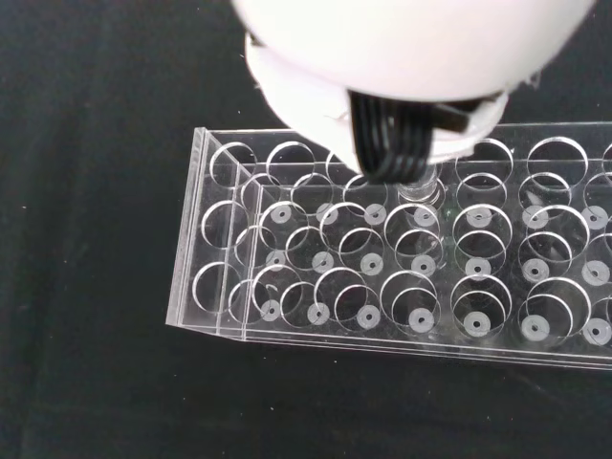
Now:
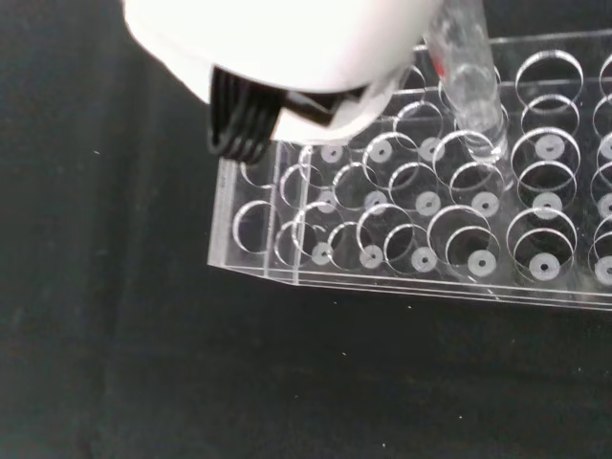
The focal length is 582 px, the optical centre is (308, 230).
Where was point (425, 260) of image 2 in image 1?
[368, 317]
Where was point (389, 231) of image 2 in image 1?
[339, 291]
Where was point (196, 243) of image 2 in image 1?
[145, 299]
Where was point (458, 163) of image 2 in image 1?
[402, 230]
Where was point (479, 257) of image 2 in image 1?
[419, 315]
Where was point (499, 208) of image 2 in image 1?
[436, 270]
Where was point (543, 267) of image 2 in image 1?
[476, 324]
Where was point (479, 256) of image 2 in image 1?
[419, 314]
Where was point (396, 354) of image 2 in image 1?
[342, 409]
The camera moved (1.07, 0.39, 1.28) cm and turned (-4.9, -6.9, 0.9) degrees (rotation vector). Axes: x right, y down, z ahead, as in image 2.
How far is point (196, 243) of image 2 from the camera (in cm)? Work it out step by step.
Match in image 1: (145, 299)
Lens distortion: small
With the camera's turn undone = (145, 299) rotated by (4.9, 6.9, -0.9) degrees = (220, 250)
Shift in x = 220 − 196 = 24 px
Pixels from centre = 220 − 308 = -88 px
Depth = (focal length × move right − pixels from centre × move ahead) ÷ shift = (582 × 1.07 − (-88) × 1.28) ÷ 24 = (622.74 − (-112.64)) ÷ 24 = 735.38 ÷ 24 = 30.6 cm
